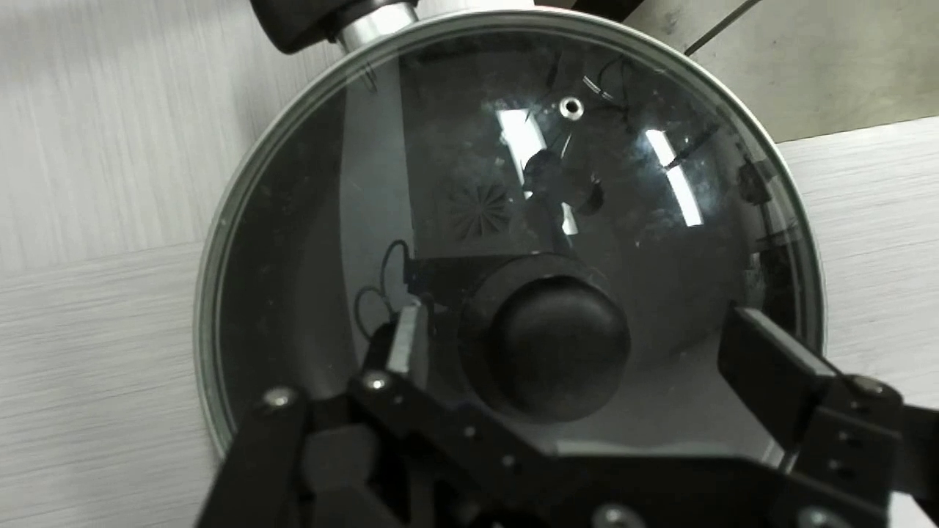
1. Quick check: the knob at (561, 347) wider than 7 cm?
No.
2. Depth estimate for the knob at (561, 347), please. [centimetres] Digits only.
17.0
